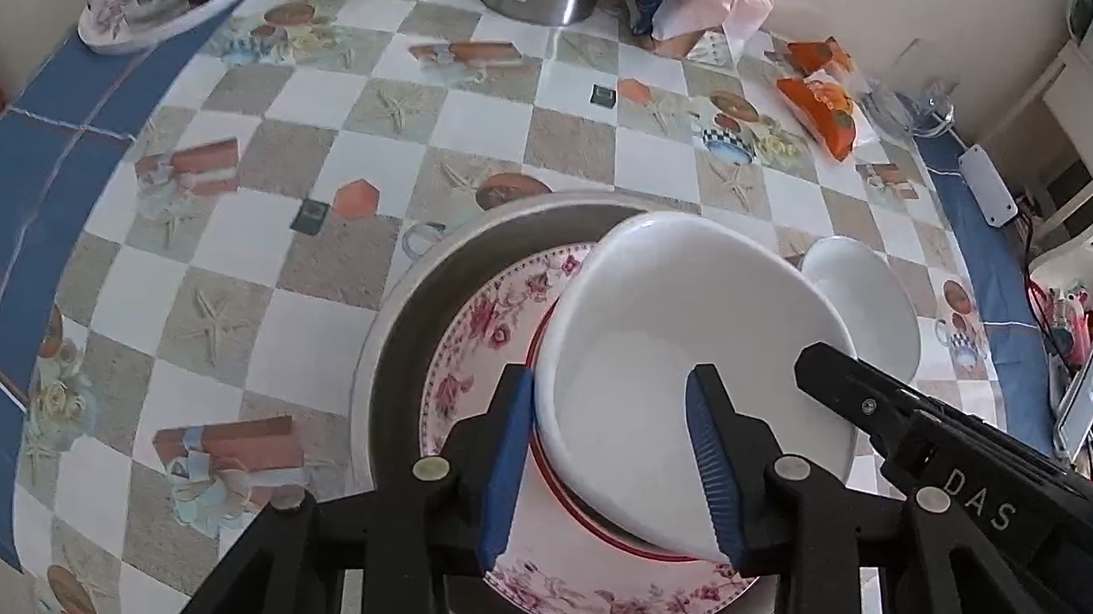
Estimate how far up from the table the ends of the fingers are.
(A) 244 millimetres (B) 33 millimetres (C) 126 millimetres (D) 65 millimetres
C
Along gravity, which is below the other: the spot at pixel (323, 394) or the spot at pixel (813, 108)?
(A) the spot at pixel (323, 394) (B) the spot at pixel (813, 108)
A
